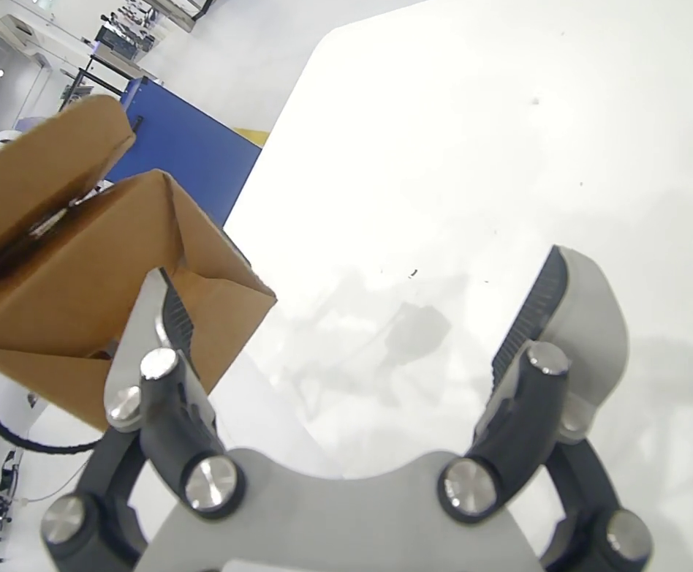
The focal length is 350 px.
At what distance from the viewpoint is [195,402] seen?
81 millimetres

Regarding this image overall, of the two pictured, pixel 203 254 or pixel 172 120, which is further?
pixel 172 120

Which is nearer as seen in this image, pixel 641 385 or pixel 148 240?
pixel 148 240

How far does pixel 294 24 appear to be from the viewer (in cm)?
249.3

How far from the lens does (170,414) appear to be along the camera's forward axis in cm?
7.2

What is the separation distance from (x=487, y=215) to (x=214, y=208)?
1.291m

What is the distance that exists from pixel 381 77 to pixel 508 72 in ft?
0.662

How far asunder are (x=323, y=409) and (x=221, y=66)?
400.7 cm

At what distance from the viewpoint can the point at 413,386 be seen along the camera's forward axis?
1.096ft

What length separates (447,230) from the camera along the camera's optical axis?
1.160 ft

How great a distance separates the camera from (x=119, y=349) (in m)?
0.095

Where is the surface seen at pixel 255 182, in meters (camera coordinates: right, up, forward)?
(-0.168, 0.199, 0.656)

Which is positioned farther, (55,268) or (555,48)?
(555,48)

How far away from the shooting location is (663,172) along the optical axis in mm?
249

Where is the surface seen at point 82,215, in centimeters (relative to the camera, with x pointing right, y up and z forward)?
(-9.5, 2.5, 12.0)

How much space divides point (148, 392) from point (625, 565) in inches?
3.77

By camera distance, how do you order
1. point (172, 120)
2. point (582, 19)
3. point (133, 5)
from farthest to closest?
point (133, 5), point (172, 120), point (582, 19)

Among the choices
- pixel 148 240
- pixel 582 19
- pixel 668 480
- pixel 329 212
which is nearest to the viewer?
pixel 148 240

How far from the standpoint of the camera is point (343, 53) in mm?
593

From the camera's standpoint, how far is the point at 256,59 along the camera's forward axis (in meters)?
2.777

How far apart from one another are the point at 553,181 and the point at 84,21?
6.823 meters

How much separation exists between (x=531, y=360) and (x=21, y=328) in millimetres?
142

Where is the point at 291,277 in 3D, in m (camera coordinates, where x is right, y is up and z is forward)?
(-0.072, 0.012, 0.497)
